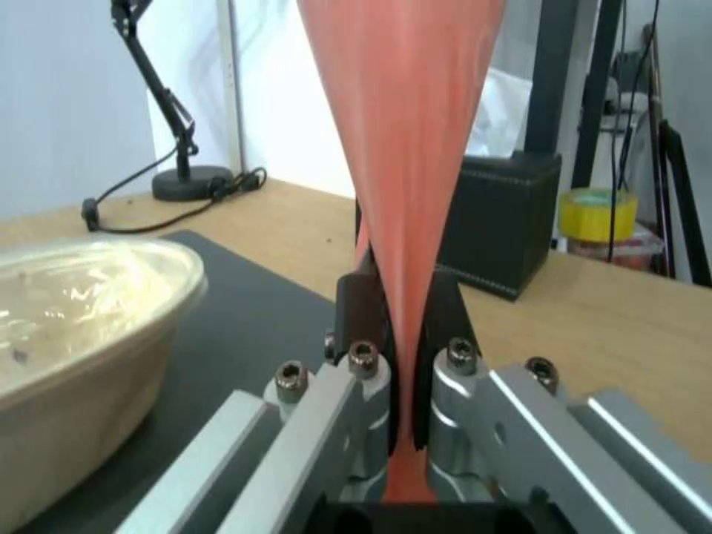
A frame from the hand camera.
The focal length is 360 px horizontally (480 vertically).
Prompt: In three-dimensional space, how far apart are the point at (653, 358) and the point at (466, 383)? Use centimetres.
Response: 28.0 cm

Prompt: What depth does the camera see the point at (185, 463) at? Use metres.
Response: 0.066 m

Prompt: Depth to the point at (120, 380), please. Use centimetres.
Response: 17.1 cm

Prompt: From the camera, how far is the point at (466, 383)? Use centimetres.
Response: 9.1 cm

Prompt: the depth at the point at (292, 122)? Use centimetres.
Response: 74.0 cm

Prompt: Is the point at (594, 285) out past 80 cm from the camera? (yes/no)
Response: no

